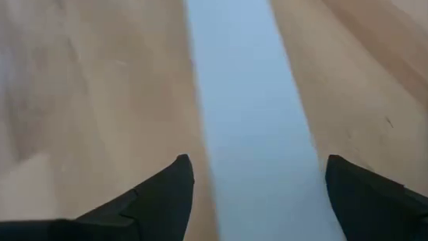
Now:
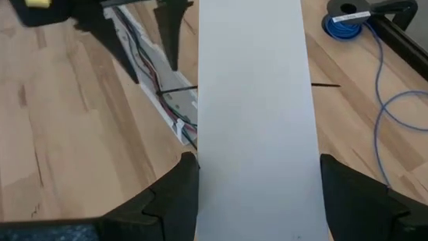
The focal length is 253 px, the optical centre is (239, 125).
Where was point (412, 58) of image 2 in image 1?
out of view
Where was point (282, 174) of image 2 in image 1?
moved
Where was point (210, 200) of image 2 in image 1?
moved
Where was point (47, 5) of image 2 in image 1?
out of view
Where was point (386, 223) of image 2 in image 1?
on the gripper
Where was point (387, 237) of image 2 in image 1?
on the gripper
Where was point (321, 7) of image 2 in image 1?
out of view
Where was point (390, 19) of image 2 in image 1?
out of view
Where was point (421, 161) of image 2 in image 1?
out of view
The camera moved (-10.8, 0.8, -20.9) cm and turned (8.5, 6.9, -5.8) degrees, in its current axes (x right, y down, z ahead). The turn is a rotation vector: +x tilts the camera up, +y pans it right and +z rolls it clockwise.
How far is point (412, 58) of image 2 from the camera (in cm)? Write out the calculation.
In image 1: out of view, so can't triangulate
Depth by eye ~ 37.9 cm
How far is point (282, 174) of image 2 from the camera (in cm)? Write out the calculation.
In image 1: it moved, so can't triangulate
Depth by eye ~ 10.6 cm
